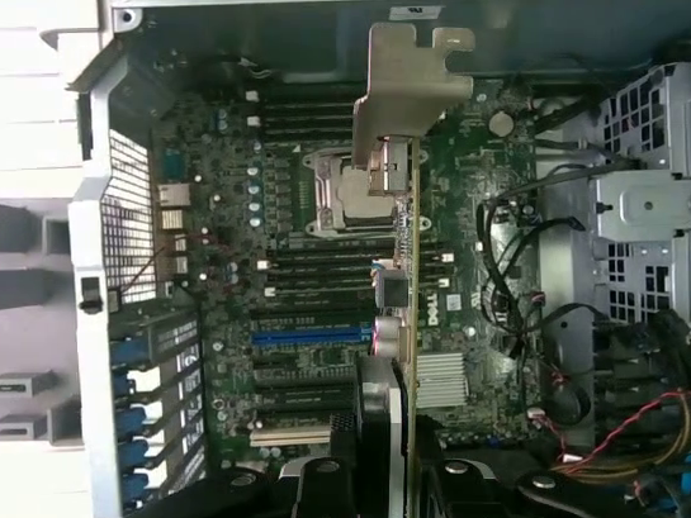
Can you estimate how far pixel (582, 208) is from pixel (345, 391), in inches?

Looks like 10.1 in.

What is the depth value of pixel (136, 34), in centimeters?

Approximately 28.0 cm.

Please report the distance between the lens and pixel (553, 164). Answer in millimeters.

Approximately 428 mm.

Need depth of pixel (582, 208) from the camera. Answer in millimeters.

Somewhere near 424 mm.

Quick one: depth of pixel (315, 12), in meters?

Around 0.286 m.

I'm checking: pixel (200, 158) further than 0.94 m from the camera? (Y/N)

N

